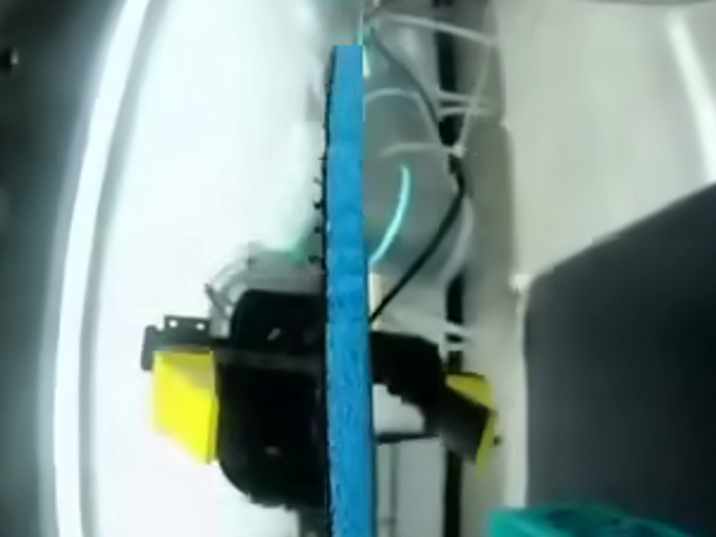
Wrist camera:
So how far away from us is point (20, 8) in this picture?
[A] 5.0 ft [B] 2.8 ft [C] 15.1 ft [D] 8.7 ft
[D] 8.7 ft

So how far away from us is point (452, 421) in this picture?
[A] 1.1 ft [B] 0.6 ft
[B] 0.6 ft

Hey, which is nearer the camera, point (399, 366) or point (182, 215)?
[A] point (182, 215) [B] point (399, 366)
[B] point (399, 366)

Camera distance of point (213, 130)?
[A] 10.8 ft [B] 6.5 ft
[A] 10.8 ft

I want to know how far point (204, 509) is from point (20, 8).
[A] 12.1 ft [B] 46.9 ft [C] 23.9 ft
[A] 12.1 ft

